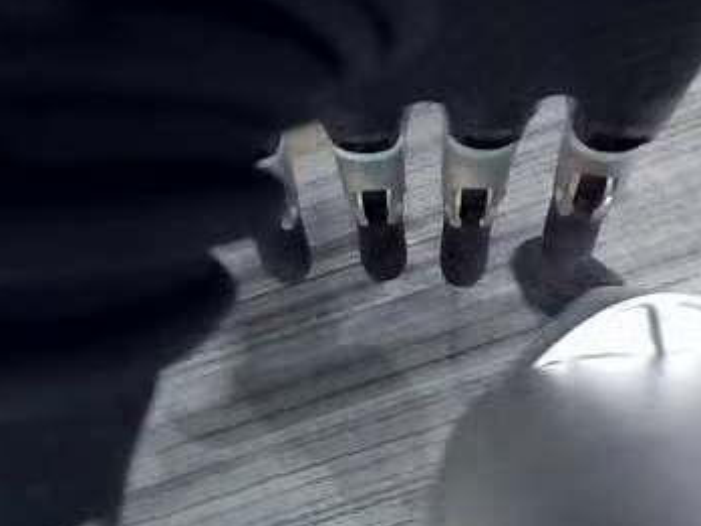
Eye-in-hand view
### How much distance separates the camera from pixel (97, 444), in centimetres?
6.6 cm

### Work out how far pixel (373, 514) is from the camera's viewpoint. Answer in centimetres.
56.4 cm

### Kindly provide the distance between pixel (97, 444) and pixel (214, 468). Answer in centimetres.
55.7 cm

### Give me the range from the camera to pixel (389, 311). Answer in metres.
0.581 m

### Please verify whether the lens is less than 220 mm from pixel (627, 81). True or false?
true

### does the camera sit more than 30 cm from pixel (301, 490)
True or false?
true

